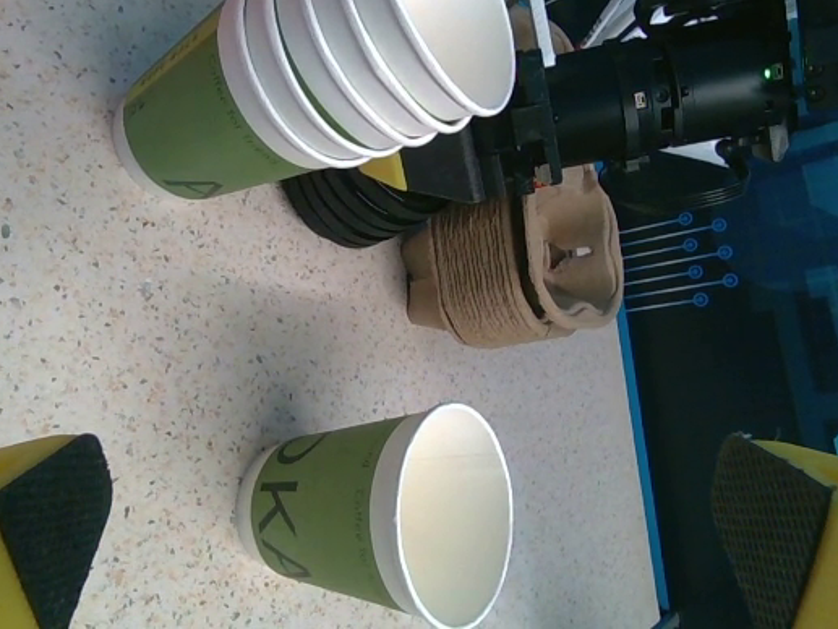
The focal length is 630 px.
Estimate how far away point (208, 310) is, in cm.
31.5
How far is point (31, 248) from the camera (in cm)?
25.4
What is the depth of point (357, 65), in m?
0.200
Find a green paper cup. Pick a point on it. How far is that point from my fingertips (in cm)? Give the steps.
Where the fingertips would meet: at (410, 470), depth ≈ 9.3 cm
Green paper cup: at (389, 514), depth ≈ 23.4 cm
Forward = object depth − fingertip depth = 23.4 − 9.3 = 14.1 cm
Right of the fingertips ≈ -0.6 cm
Down from the fingertips ≈ 6.8 cm
Straight-line distance = √(forward² + right² + down²) = √(14.1² + (-0.6)² + 6.8²) = 15.7 cm
